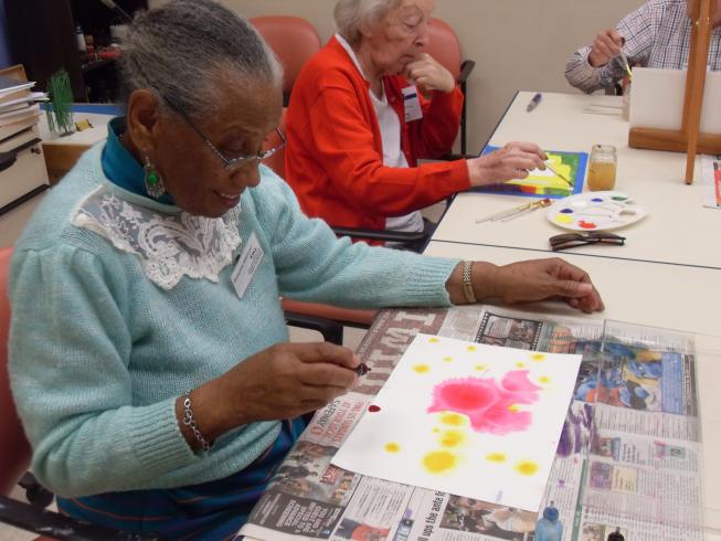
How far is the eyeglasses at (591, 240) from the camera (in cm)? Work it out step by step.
Edge pixels: (549, 244), (624, 237)
True size ~ 16.0 cm
Apparent size = sqrt((624 - 549)**2 + (244 - 237)**2) = 75 px
Focal length ~ 750 px
Distance = focal length * true size / apparent size = 750 * 16.0 / 75 = 160.0 cm
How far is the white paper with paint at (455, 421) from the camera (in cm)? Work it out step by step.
Edge pixels: (367, 406), (558, 446)
True size ~ 27.5 cm
Apparent size = sqrt((558 - 367)**2 + (446 - 406)**2) = 195 px
Distance = focal length * true size / apparent size = 750 * 27.5 / 195 = 105.8 cm
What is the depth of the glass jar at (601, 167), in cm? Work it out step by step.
Edge pixels: (604, 144), (600, 191)
True size ~ 11.7 cm
Apparent size = sqrt((604 - 600)**2 + (191 - 144)**2) = 47 px
Distance = focal length * true size / apparent size = 750 * 11.7 / 47 = 186.7 cm
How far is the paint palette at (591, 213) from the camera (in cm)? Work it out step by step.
Edge pixels: (546, 211), (647, 211)
True size ~ 23.4 cm
Apparent size = 647 - 546 = 101 px
Distance = focal length * true size / apparent size = 750 * 23.4 / 101 = 173.8 cm
